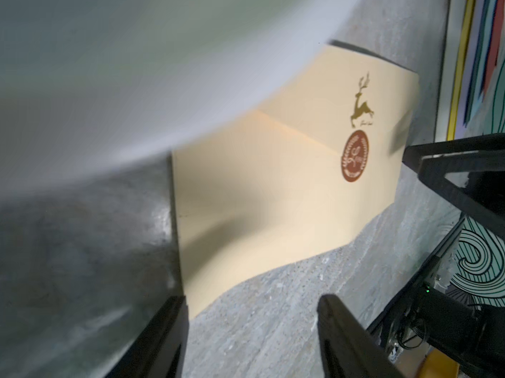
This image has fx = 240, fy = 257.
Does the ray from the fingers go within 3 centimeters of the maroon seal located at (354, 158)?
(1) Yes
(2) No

(2)

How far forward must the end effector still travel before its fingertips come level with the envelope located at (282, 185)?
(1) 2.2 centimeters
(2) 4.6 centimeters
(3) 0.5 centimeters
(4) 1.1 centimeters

(2)

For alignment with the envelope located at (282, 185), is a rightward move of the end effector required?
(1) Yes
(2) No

(1)

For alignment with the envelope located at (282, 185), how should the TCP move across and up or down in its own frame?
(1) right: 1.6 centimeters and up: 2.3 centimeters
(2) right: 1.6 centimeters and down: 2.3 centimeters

(1)

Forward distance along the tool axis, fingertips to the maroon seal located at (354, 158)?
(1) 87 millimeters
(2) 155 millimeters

(1)

